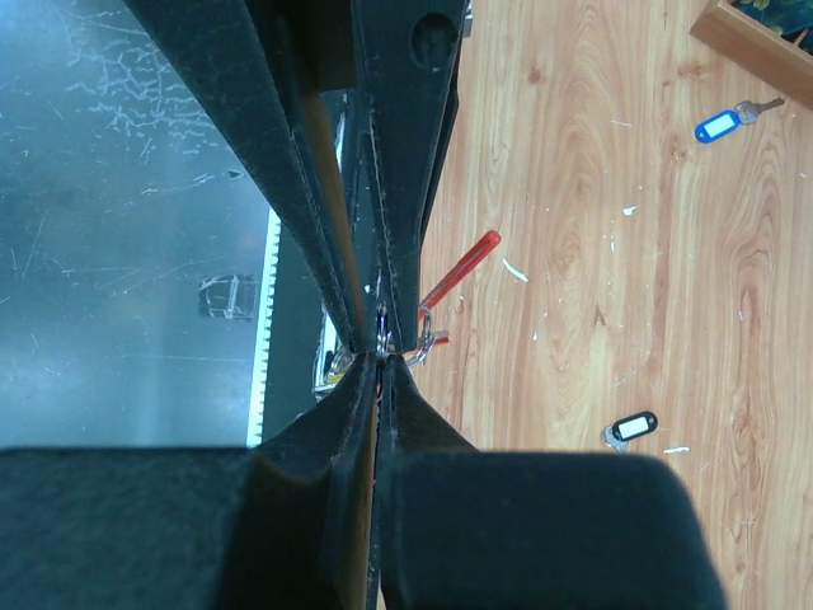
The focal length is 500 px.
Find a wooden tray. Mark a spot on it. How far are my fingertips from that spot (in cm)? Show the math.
Where the fingertips would meet: at (381, 367), depth ≈ 14.9 cm
Wooden tray: at (771, 57), depth ≈ 49.7 cm
Forward = object depth − fingertip depth = 49.7 − 14.9 = 34.8 cm
Right of the fingertips ≈ 38.2 cm
Down from the fingertips ≈ -26.8 cm
Total distance = √(forward² + right² + down²) = √(34.8² + 38.2² + (-26.8)²) = 58.2 cm
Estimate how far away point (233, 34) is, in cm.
8.2
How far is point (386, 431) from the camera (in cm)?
8.8
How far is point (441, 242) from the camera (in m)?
0.515
